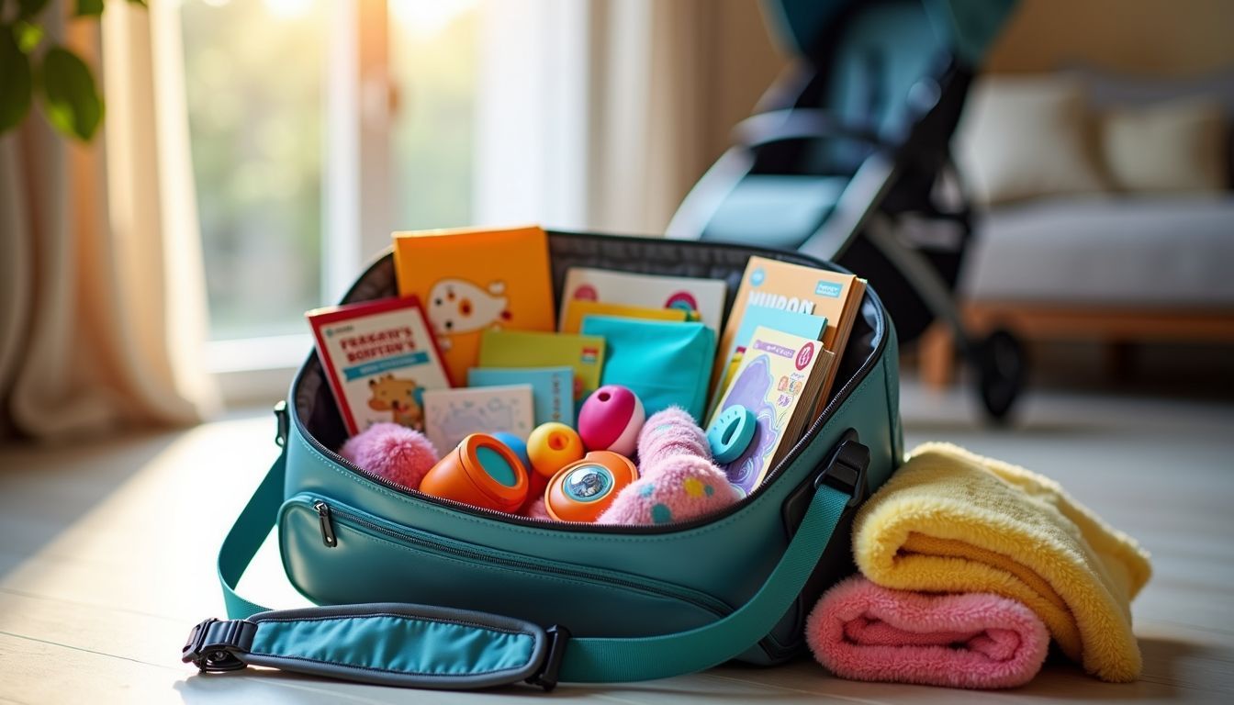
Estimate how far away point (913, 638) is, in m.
0.966
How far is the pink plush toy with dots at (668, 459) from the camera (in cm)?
96.2
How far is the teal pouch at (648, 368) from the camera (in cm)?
121.3
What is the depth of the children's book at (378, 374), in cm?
120.4
